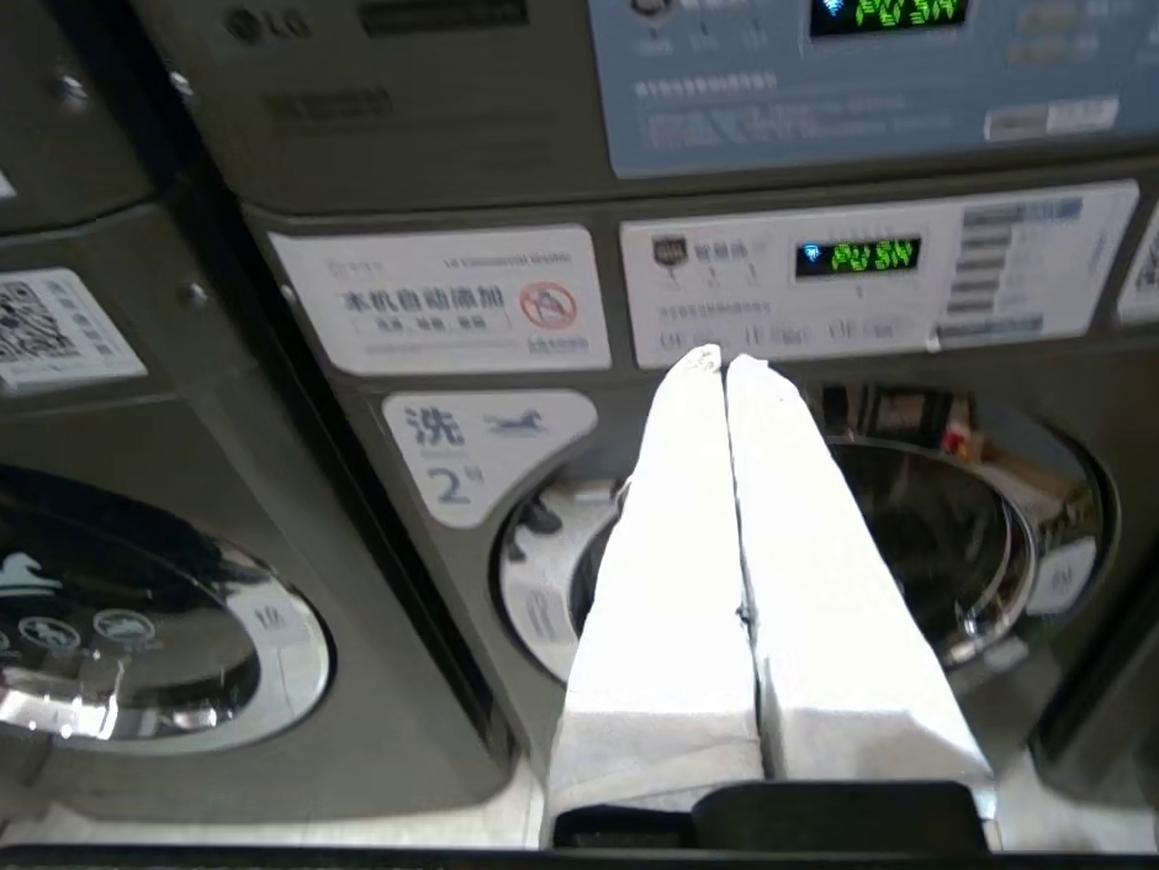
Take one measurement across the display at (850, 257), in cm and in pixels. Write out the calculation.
Physical span ~ 6.9 cm
Edge pixels: (796, 261), (919, 253)
Apparent span = sqrt((919 - 796)**2 + (261 - 253)**2) = 123 px
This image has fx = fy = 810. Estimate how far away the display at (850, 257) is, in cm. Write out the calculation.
Distance = focal length * physical span / apparent span = 810 * 6.9 / 123 = 45.4 cm
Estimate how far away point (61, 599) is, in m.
0.766
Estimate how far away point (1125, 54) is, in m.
0.376
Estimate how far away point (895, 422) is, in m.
0.572
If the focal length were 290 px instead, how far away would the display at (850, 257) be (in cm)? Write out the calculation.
Distance = focal length * physical span / apparent span = 290 * 6.9 / 123 = 16.3 cm
